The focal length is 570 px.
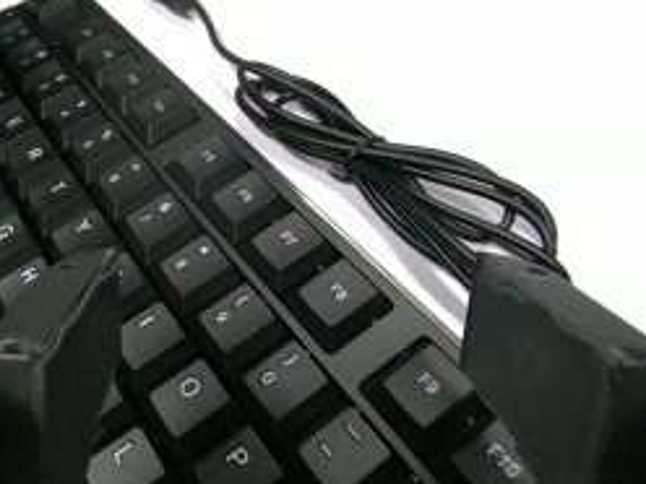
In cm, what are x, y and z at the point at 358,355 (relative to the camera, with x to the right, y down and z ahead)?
(0.7, 2.5, 12.7)

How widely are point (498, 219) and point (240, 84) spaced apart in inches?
3.78

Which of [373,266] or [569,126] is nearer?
[373,266]

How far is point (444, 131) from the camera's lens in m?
0.19

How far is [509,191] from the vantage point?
0.535 feet

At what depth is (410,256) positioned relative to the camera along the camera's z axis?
16.4 centimetres

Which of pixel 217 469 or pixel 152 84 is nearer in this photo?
pixel 217 469

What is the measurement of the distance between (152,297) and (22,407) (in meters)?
0.08

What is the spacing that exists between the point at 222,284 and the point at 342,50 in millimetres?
123

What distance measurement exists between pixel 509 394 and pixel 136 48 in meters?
0.17

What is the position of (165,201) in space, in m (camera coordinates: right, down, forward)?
(-0.043, -0.011, 0.151)

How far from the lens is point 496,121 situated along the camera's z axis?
7.63 inches

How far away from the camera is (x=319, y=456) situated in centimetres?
11.1

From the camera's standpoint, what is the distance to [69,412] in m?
0.07

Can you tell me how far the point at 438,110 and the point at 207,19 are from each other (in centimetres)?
9.8

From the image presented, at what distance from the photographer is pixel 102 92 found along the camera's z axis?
0.603 ft

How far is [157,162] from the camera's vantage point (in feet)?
0.54

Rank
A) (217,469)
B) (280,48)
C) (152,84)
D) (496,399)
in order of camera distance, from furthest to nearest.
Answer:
(280,48), (152,84), (217,469), (496,399)

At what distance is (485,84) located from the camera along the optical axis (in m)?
0.20

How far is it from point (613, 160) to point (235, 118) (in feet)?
0.39

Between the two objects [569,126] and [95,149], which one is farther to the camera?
[569,126]

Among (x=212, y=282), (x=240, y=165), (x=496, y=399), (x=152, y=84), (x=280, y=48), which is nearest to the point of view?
(x=496, y=399)

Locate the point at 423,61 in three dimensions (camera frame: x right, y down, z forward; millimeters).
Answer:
(35, -66, 214)
